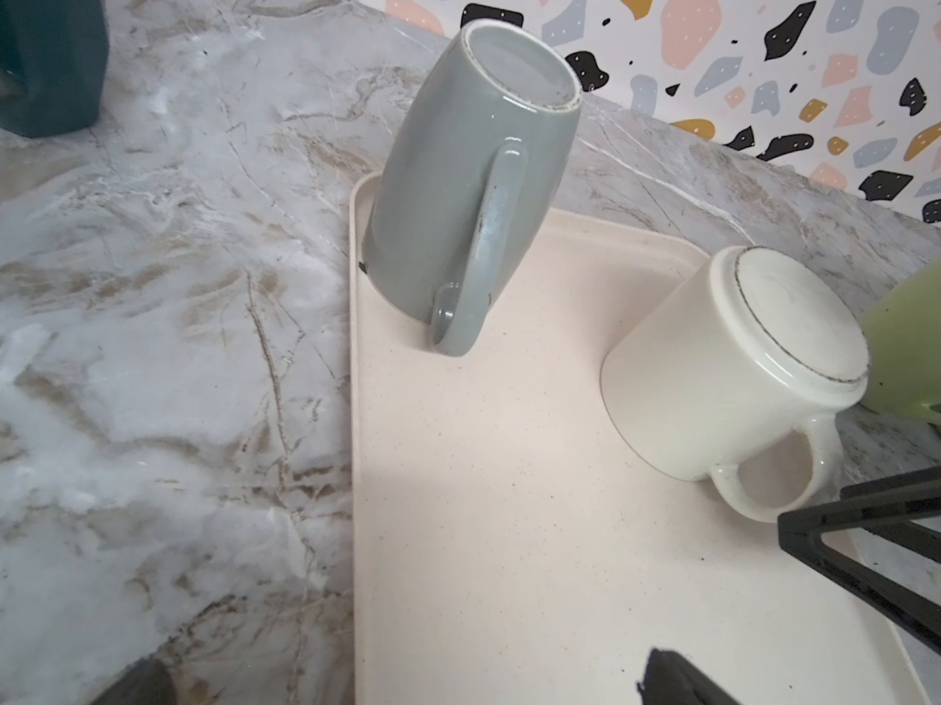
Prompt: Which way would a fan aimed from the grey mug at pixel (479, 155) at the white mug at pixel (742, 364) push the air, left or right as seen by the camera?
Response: Right.

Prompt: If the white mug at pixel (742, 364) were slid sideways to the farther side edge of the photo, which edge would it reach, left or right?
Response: Left.

